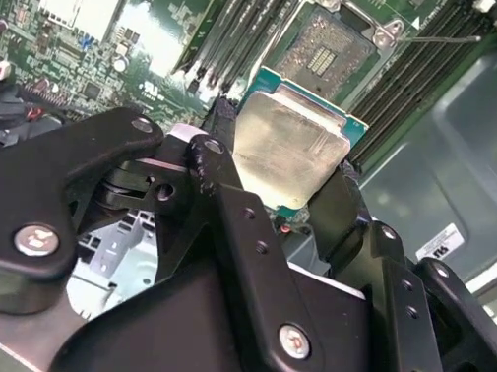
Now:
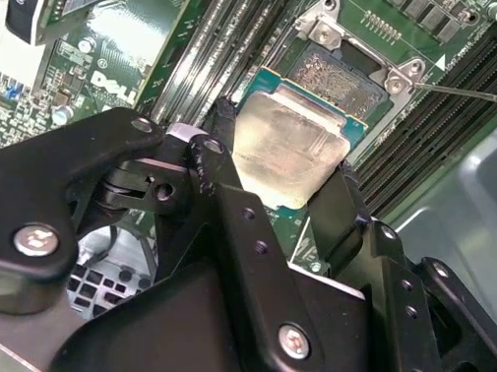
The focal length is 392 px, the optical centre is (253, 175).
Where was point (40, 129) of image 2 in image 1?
[101, 77]
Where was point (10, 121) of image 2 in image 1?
[77, 69]
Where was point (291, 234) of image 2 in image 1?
hidden
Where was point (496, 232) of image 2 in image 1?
[456, 150]
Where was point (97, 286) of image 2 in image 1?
[136, 217]
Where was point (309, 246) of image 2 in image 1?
hidden
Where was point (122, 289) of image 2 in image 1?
hidden
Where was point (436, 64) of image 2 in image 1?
[412, 24]
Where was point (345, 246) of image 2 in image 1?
on the gripper
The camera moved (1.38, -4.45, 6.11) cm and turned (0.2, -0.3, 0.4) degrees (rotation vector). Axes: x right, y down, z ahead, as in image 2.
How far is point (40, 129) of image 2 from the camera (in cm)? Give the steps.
In image 1: (101, 77)
Lens distortion: small
Without the rotation = (101, 77) rotated by (-0.2, 0.3, -0.4) degrees = (103, 80)
Shift in x = 103 - 40 = 63 px
Pixels from centre = 103 - 253 = -150 px
Depth = (focal length * move right - pixels from centre * move ahead) / shift = (392 * 1.38 - (-150) * 6.11) / 63 = (540.96 - (-916.5)) / 63 = 1457.46 / 63 = 23.1 cm
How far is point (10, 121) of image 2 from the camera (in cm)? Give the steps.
In image 1: (77, 69)
Lens distortion: small
Without the rotation = (77, 69) rotated by (-0.2, 0.3, -0.4) degrees = (79, 72)
Shift in x = 79 - 10 = 69 px
Pixels from centre = 79 - 253 = -174 px
Depth = (focal length * move right - pixels from centre * move ahead) / shift = (392 * 1.38 - (-174) * 6.11) / 69 = (540.96 - (-1063.14)) / 69 = 1604.1 / 69 = 23.2 cm
